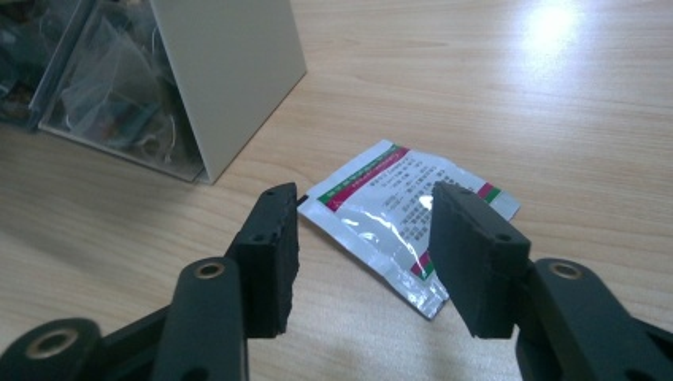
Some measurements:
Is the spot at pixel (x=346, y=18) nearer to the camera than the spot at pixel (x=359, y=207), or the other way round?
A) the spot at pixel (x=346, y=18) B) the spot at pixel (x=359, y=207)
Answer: B) the spot at pixel (x=359, y=207)
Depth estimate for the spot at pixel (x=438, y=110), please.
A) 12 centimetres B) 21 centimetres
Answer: B) 21 centimetres
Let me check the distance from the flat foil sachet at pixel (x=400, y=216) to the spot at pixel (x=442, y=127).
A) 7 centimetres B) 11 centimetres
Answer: A) 7 centimetres
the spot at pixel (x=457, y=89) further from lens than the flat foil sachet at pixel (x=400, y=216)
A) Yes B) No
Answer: A) Yes
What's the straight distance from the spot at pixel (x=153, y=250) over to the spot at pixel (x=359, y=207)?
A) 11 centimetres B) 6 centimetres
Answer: A) 11 centimetres
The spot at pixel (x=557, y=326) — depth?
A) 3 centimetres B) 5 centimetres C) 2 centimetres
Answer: B) 5 centimetres
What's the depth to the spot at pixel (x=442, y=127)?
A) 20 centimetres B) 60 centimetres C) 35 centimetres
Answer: A) 20 centimetres
